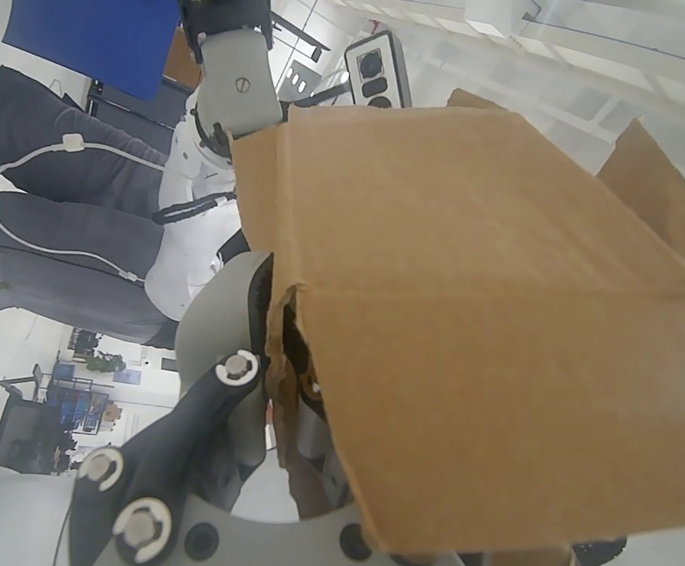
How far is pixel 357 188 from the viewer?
0.107 metres

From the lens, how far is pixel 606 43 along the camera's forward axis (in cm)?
501.1

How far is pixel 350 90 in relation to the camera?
26.1 cm

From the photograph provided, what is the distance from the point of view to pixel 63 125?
26.00 inches

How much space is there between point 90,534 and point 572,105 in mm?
6736

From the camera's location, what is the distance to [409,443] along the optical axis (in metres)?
0.063

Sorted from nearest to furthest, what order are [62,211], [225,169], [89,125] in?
1. [225,169]
2. [62,211]
3. [89,125]

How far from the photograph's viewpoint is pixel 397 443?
2.48 inches

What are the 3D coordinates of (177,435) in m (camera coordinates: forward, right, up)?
(0.069, -0.033, -0.031)

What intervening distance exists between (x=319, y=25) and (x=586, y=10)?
4.303 metres

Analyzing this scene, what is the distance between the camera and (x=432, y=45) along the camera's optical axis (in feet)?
22.129

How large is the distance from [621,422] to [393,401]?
0.042 meters

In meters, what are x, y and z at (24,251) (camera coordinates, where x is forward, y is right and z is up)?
(0.574, -0.573, 0.058)

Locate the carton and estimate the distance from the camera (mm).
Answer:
(483, 313), 80 mm

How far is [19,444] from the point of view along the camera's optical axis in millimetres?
1932

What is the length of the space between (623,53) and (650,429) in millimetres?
6590

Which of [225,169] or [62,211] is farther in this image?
[62,211]

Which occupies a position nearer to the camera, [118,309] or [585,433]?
[585,433]
